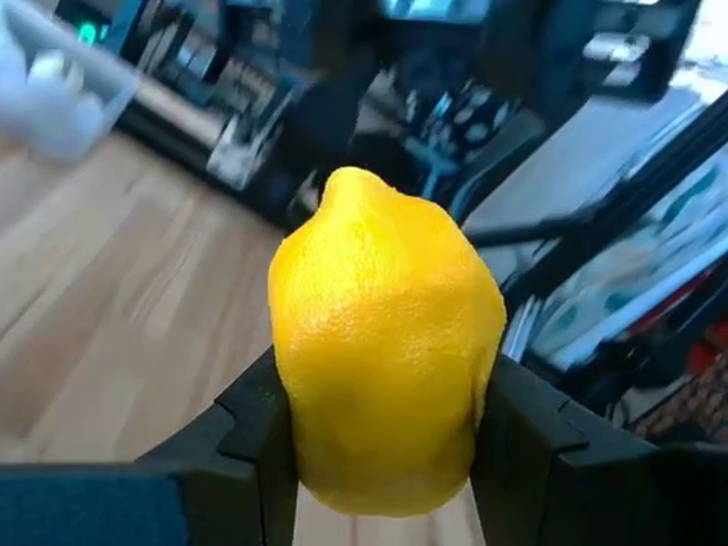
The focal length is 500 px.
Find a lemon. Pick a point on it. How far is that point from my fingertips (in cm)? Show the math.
Where the fingertips would meet: pixel (379, 365), depth ≈ 11.0 cm
Lemon: pixel (386, 300), depth ≈ 7.5 cm
Ahead = object depth - fingertip depth = 7.5 - 11.0 = -3.5 cm
Right of the fingertips ≈ -0.2 cm
Down from the fingertips ≈ -1.6 cm
Total distance = √(ahead² + right² + down²) = √((-3.5)² + (-0.2)² + (-1.6)²) = 3.9 cm
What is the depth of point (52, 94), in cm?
43.4
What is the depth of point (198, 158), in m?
0.583
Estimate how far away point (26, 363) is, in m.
0.301
